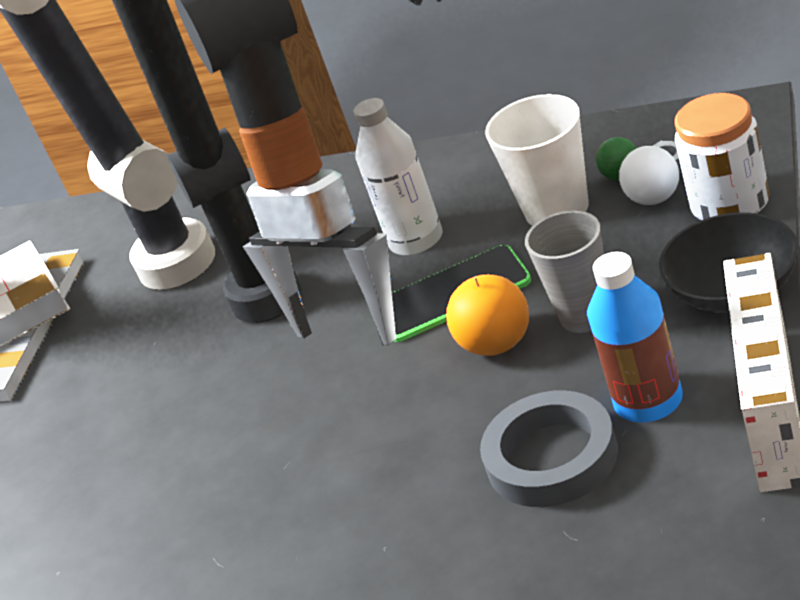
(1) What is the Euclidean distance between the ball at (613, 156) and the cup at (544, 165)? Tell me briefly.
Solution: 0.3 ft or so.
(2) Please tell me the depth of the ball at (613, 156) as seen from the camera. Answer in a sentence.
Solution: It's 5.0 ft away.
(3) Assess if point (788, 374) is at a larger distance from the camera than the phone at (437, 288).
Solution: no
(4) distance camera the bottle at (395, 181)
Tell me briefly.
Solution: About 4.9 ft from the camera.
(5) What's the z-distance of the cup at (544, 165) from the camera? Tell me briefly.
Solution: 4.8 ft or so.
(6) Tell me how far into the scene point (154, 485) sits, measured from the camera. Answer in a sentence.
Solution: It's 4.6 ft away.
